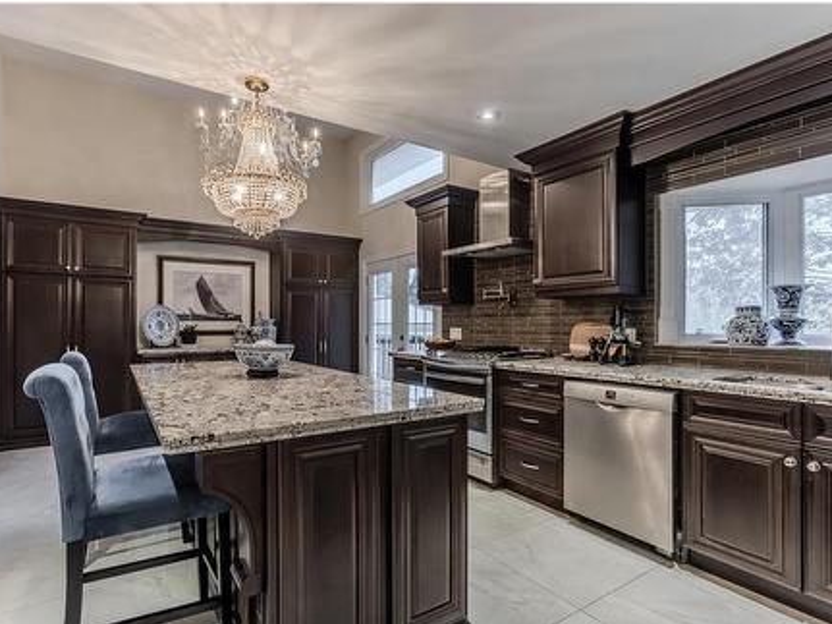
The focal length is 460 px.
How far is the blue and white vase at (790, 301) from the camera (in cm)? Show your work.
Endpoints: (770, 291), (805, 291)
Real size ≈ 18.2 cm
Size in the image = 805 - 770 = 35 px
Depth = focal length × real size / size in the image = 460 × 18.2 / 35 = 239.2 cm
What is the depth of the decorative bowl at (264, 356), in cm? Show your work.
Endpoints: (234, 351), (294, 351)
Real size ≈ 30.7 cm
Size in the image = 294 - 234 = 60 px
Depth = focal length × real size / size in the image = 460 × 30.7 / 60 = 235.4 cm
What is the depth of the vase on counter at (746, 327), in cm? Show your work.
Endpoints: (724, 326), (768, 326)
Real size ≈ 24.6 cm
Size in the image = 768 - 724 = 44 px
Depth = focal length × real size / size in the image = 460 × 24.6 / 44 = 257.2 cm
